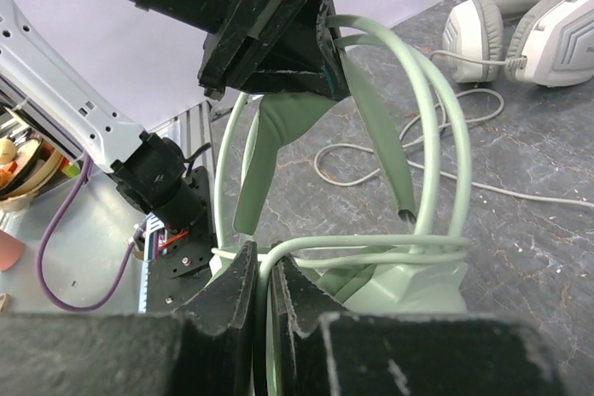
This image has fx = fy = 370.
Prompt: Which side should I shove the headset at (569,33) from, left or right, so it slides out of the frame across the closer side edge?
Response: Left

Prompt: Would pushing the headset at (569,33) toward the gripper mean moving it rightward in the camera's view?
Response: No

